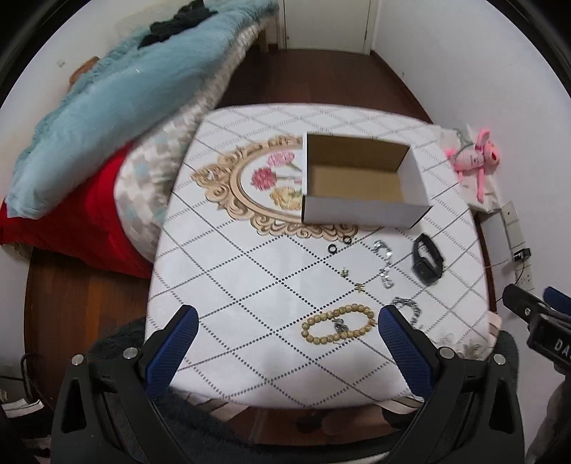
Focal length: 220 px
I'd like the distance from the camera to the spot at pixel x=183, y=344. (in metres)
~0.087m

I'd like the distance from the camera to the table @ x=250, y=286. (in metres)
~0.289m

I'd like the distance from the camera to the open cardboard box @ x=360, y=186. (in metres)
~0.343m

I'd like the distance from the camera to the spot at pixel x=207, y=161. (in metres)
~0.377m

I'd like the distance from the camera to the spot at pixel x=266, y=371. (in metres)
~0.246m

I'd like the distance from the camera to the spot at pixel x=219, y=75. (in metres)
~0.551m

